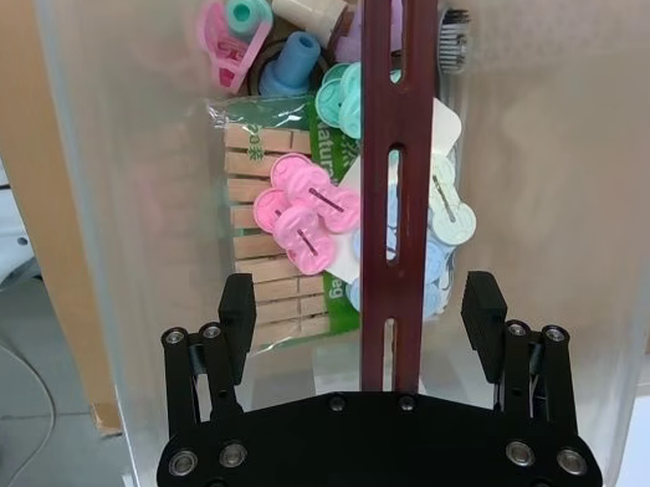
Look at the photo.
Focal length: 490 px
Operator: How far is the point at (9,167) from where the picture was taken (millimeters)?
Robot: Roughly 295 millimeters
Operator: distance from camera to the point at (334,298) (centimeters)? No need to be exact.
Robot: Roughly 29 centimeters
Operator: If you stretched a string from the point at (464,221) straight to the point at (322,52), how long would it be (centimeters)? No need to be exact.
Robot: Roughly 12 centimeters
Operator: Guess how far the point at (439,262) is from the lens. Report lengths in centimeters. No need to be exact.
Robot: Roughly 27 centimeters
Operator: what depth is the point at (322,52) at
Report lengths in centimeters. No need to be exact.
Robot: Roughly 26 centimeters
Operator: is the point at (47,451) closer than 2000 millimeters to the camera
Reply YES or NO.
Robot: YES
